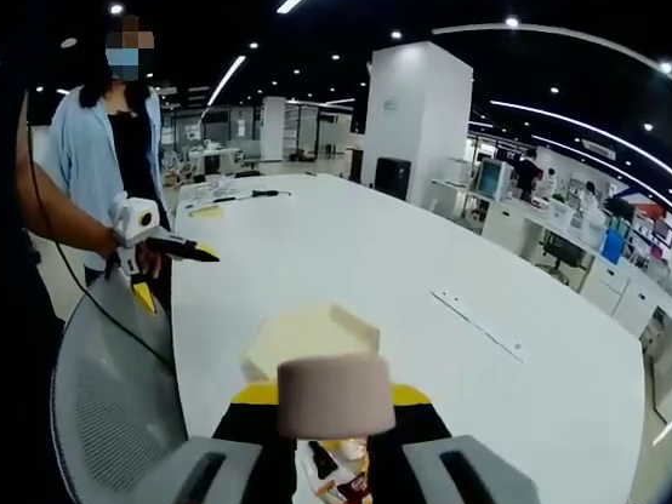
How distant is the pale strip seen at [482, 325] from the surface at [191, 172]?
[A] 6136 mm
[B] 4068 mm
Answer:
A
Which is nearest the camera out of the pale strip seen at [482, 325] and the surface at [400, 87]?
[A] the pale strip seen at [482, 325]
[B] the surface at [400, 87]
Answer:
A
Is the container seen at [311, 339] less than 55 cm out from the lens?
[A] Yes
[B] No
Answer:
A
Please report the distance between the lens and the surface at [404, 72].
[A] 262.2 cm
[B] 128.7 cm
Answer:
A
